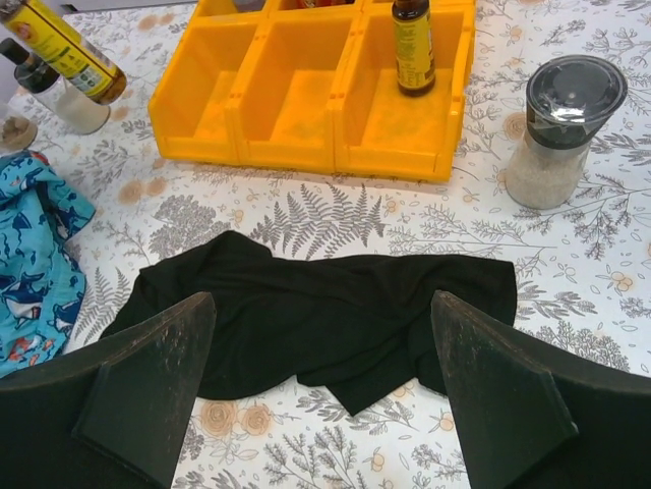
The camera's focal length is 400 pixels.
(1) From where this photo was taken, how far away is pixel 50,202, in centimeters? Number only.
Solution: 52.0
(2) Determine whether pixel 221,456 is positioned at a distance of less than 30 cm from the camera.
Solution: Nope.
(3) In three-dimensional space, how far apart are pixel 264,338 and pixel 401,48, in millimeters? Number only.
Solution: 331
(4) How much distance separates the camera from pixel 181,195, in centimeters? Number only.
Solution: 51.8
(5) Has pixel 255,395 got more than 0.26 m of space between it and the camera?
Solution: Yep.
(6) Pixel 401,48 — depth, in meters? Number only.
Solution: 0.418
